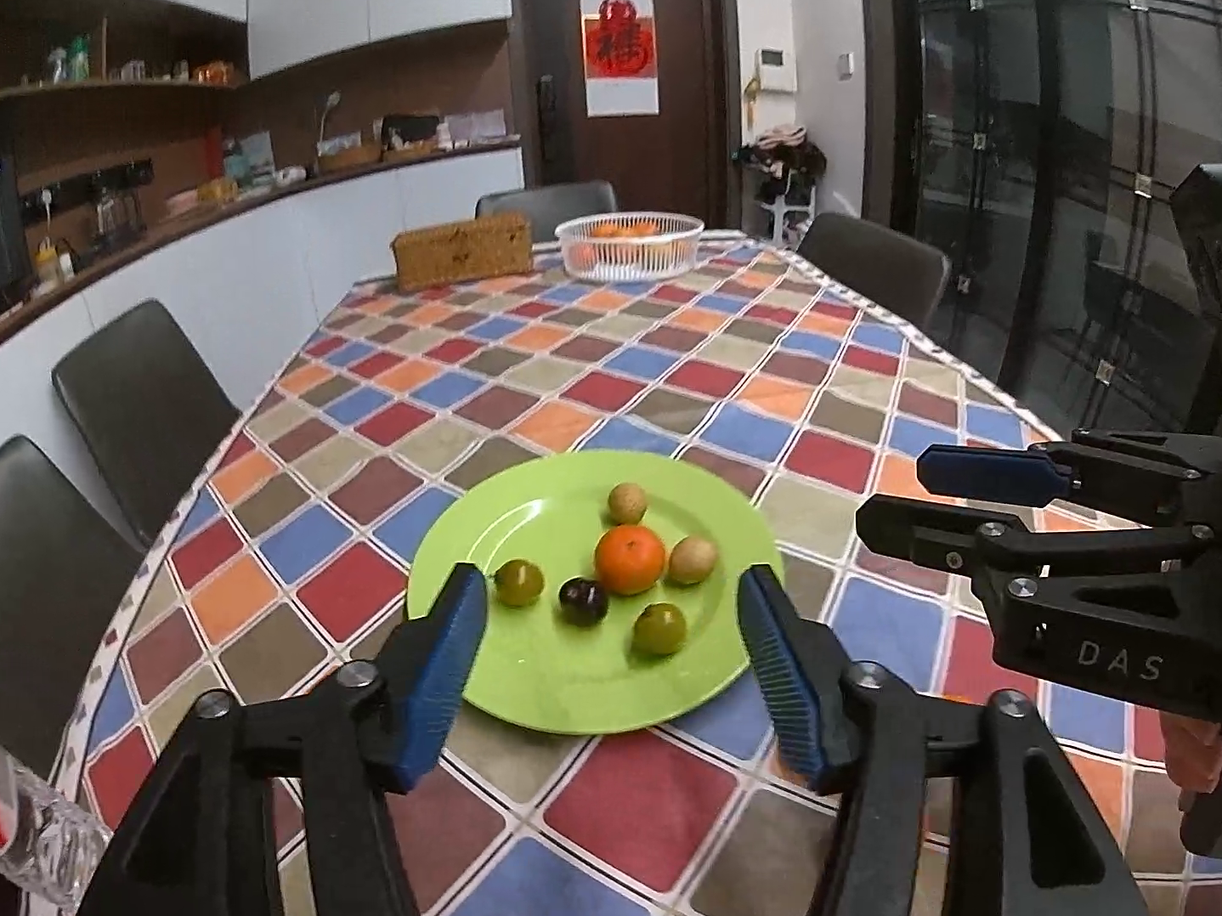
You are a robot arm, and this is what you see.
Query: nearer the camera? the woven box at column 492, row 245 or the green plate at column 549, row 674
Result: green plate
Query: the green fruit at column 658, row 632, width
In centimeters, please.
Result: 2.7
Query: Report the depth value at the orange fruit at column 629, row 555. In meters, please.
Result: 0.283
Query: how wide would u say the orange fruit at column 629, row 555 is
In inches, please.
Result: 1.6
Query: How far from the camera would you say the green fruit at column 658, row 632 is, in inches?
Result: 9.8
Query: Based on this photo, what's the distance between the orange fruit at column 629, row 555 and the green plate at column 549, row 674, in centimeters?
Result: 7.8
